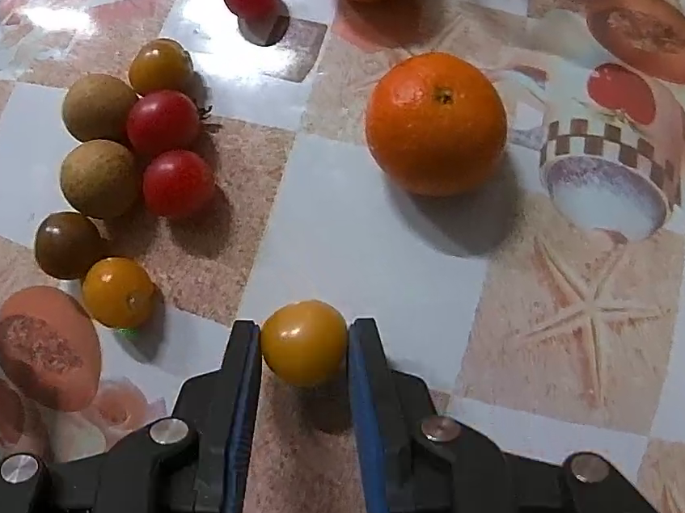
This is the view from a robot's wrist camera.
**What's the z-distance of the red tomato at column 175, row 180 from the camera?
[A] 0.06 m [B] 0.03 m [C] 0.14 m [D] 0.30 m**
[C] 0.14 m

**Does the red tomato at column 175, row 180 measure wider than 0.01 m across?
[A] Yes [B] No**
[A] Yes

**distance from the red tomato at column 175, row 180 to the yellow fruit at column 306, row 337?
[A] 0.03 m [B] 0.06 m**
[B] 0.06 m

